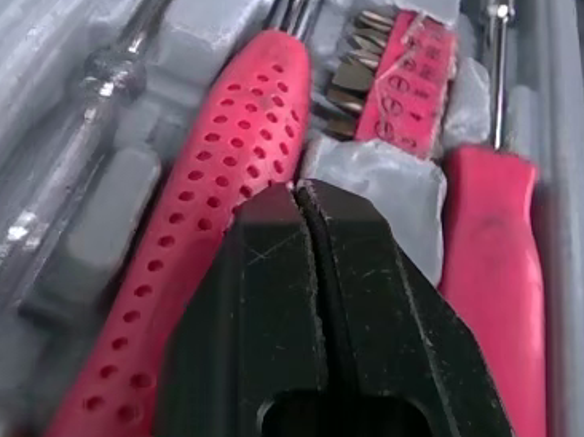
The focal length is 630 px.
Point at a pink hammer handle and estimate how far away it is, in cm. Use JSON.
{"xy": [238, 157], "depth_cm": 12.0}
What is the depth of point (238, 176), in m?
0.12
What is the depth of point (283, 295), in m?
0.06
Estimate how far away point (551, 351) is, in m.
0.12
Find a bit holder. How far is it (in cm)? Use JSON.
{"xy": [398, 75], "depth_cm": 15.4}
